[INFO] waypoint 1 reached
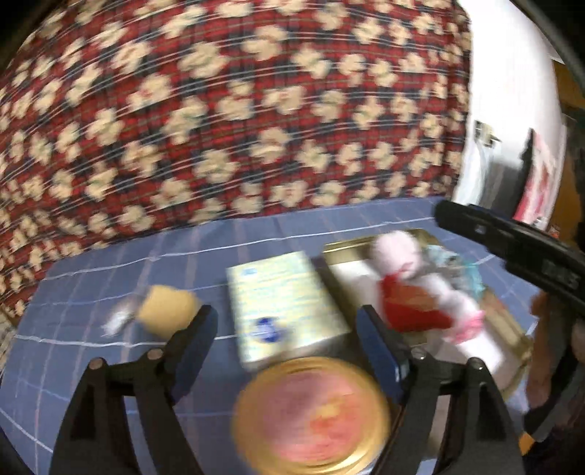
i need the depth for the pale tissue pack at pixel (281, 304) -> 21.1 centimetres
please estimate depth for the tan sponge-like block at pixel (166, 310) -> 22.1 centimetres
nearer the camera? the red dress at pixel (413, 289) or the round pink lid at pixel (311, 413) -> the round pink lid
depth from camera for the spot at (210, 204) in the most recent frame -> 42.6 centimetres
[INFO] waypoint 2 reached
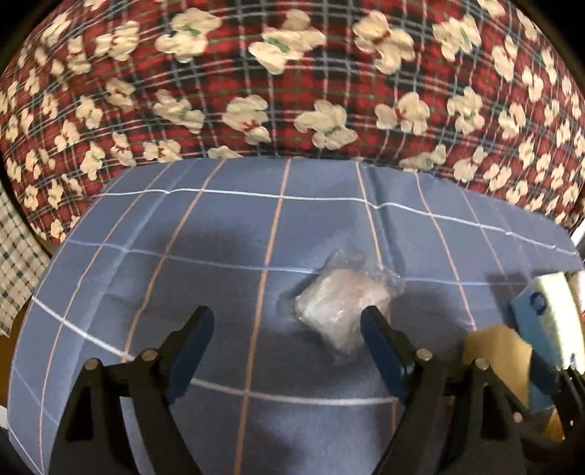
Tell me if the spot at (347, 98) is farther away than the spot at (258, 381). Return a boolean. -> true
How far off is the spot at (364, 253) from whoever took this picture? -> 17.5 centimetres
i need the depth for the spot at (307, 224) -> 19.8 centimetres
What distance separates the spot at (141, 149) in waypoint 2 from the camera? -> 27.8 centimetres
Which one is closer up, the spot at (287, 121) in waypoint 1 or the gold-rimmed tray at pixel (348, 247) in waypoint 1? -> the gold-rimmed tray at pixel (348, 247) in waypoint 1
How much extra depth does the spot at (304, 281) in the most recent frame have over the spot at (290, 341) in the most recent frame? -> 2.9 centimetres
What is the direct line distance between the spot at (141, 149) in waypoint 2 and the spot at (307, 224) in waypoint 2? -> 29.9 centimetres
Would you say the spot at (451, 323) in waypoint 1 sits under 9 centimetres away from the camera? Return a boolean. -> false
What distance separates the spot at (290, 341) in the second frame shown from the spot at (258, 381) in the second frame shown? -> 3.2 centimetres
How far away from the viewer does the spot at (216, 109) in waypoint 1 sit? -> 31.1 centimetres
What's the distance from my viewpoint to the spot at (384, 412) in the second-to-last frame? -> 12.4 centimetres
